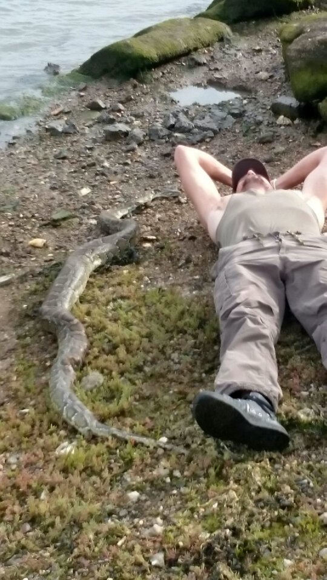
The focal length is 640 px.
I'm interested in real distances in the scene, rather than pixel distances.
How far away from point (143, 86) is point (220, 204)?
24.5ft

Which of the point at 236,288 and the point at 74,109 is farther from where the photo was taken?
the point at 74,109

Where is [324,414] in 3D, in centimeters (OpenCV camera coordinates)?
(114, 89, 456)

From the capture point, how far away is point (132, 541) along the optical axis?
388cm

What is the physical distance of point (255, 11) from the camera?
656 inches

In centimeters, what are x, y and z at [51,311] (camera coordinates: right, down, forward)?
(-113, 21, 645)

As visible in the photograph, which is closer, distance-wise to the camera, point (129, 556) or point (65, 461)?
point (129, 556)

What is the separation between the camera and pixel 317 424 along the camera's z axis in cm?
449

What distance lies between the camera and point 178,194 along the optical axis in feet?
28.9

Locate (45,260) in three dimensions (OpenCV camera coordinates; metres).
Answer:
(-1.43, -0.35, 7.79)

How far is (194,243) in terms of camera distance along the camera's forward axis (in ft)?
24.8

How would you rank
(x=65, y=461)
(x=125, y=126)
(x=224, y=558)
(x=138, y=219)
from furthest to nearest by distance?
(x=125, y=126) → (x=138, y=219) → (x=65, y=461) → (x=224, y=558)

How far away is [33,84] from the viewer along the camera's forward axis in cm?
1477

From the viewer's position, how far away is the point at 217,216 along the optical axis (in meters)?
6.65

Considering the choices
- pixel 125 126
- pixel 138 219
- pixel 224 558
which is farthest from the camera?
pixel 125 126

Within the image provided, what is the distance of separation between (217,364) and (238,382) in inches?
44.0

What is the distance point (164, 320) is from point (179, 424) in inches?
58.8

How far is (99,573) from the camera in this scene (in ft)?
12.1

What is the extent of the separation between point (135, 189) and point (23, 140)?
3.28m

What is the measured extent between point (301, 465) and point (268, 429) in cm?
35

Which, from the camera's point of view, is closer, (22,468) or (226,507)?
(226,507)

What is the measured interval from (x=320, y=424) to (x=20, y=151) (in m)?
8.26

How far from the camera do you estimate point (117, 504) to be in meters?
4.25
